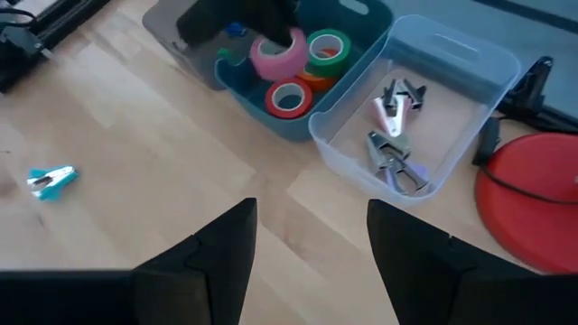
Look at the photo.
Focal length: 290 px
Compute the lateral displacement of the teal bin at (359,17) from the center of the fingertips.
Close to 8.5 centimetres right.
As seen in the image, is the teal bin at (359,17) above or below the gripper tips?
In the image, the teal bin at (359,17) is above the gripper tips.
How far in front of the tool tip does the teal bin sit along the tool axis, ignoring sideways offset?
Approx. 33.4 centimetres.
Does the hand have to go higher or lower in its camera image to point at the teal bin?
Shift up, then it points at the teal bin.
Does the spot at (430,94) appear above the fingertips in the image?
Yes.
